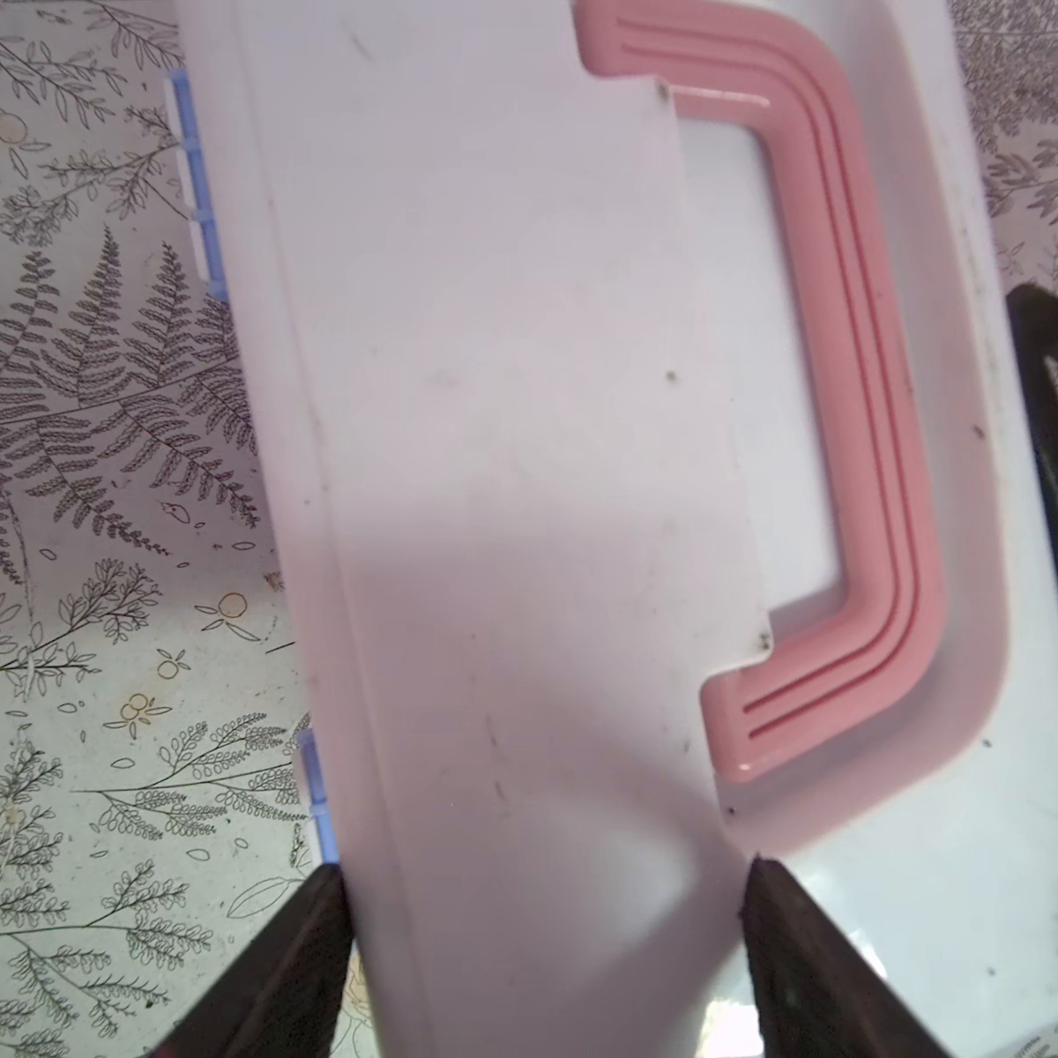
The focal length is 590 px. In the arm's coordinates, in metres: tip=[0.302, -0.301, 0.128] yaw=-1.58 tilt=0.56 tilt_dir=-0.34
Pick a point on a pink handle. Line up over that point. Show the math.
Pink handle: at (748, 68)
Going straight down, the gripper lands at: (544, 897)
Error right in the image ≈ 0.036 m
Error up in the image ≈ 0.131 m
Image right, in the arm's axes = (cos(yaw), sin(yaw)) = (cos(-1.58), sin(-1.58)) = (-0.009, -1.000)
Image up, in the arm's axes = (-sin(yaw), cos(yaw)) = (1.000, -0.009)
Move = error right × image right + error up × image up = 0.036 × (-0.009, -1.000) + 0.131 × (1.000, -0.009) = (0.131, -0.037) m
New position = tip + move = (0.302, -0.301) + (0.131, -0.037) = (0.433, -0.338) m
Distance to move = √(0.131² + (-0.037)²) = 0.136 m
Lined up before moving (within 0.02 m)? 0.136 ≥ 0.02, so no
